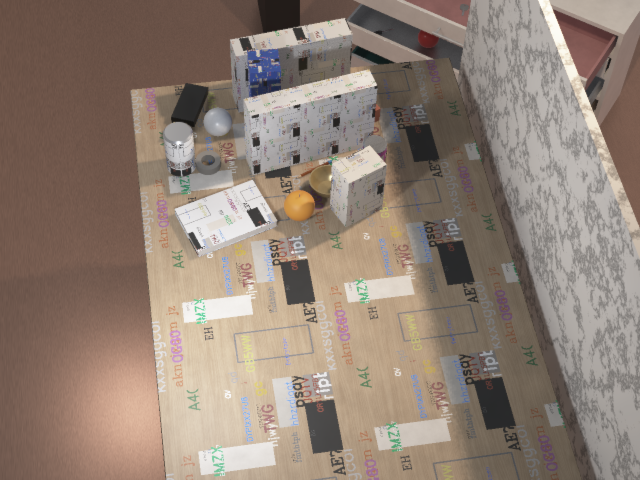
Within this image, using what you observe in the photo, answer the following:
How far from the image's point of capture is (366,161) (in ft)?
8.26

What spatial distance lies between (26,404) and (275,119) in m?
1.32

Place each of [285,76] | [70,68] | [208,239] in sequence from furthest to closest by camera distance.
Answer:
[70,68], [285,76], [208,239]

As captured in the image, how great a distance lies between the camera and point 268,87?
264.0 centimetres

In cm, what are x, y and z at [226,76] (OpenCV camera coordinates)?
(-33.1, -57.9, 414.8)

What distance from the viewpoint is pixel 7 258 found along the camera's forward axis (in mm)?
3666

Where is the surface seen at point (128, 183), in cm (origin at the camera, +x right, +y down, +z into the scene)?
(-63.0, -18.6, 385.3)

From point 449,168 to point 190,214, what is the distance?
60.9 cm

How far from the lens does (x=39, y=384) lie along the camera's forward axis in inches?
134.11

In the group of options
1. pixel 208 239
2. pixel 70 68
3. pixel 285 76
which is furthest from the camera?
pixel 70 68

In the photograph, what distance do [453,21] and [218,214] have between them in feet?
4.86

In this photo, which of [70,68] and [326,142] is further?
[70,68]

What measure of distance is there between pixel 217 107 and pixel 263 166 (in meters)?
0.23

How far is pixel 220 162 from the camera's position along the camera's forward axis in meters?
2.69

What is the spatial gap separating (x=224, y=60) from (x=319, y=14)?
1.376ft

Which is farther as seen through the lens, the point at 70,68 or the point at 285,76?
the point at 70,68

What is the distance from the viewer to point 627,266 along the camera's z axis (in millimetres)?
1993

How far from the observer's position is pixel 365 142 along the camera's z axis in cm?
257.8

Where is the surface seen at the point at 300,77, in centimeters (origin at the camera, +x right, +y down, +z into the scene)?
(-4.6, -38.4, 276.6)

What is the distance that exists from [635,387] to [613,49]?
6.317 feet

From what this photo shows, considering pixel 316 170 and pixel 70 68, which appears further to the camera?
pixel 70 68

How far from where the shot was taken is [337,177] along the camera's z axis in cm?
252.0

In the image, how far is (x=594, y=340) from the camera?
220.4 centimetres
